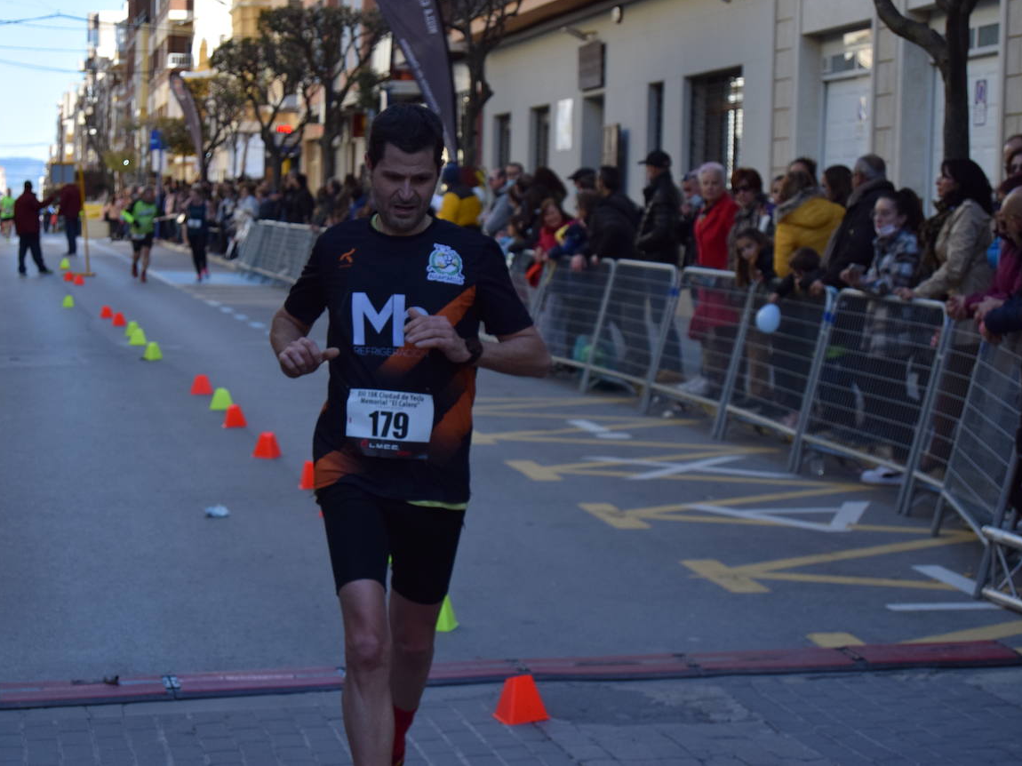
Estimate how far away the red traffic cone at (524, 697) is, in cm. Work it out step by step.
Edge pixels: (493, 716), (549, 716)
Actual size ≈ 17.4 cm
Apparent size = 549 - 493 = 56 px
Focal length ≈ 1750 px
Depth = focal length · actual size / apparent size = 1750 · 17.4 / 56 = 543.7 cm
